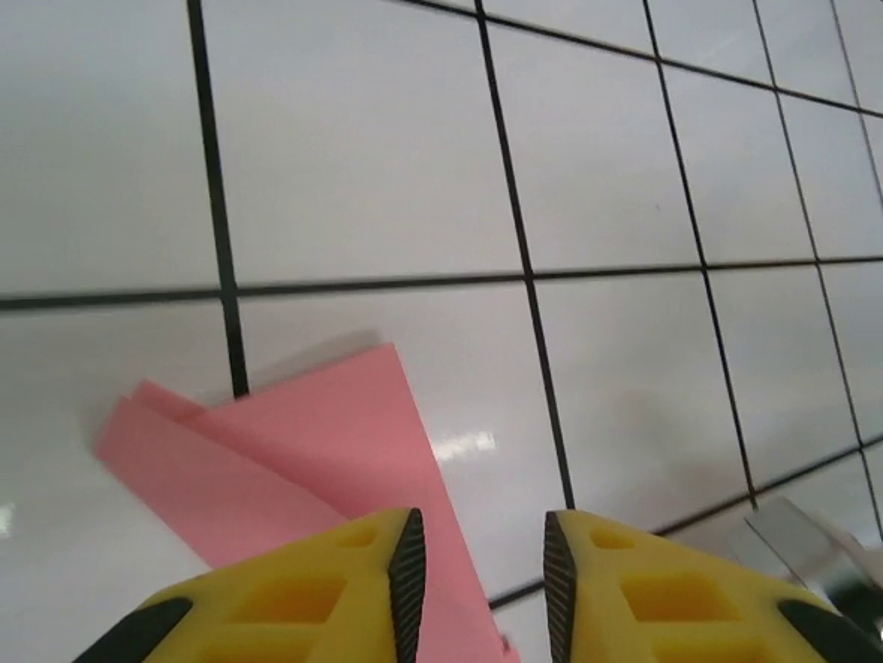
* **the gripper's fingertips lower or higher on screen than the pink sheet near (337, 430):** Lower.
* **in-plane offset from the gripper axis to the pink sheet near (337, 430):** 4.0 cm to the left and 2.7 cm down.
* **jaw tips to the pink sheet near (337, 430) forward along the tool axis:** 6.3 cm.
